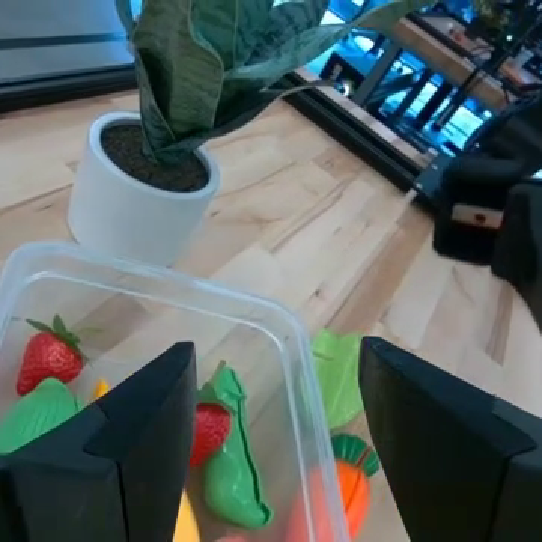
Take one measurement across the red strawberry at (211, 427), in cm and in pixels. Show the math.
Real size ~ 2.7 cm
Edges: (209, 457), (214, 404)
Size in pixels = sqrt((214 - 209)**2 + (457 - 404)**2) = 53 px
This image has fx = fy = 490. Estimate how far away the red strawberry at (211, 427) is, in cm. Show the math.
Depth = focal length * real size / size in pixels = 490 * 2.7 / 53 = 25.0 cm
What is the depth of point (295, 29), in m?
0.298
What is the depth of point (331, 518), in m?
0.217
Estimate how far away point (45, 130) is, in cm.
42.1
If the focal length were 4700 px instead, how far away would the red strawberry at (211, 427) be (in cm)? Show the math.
Depth = focal length * real size / size in pixels = 4700 * 2.7 / 53 = 239.4 cm
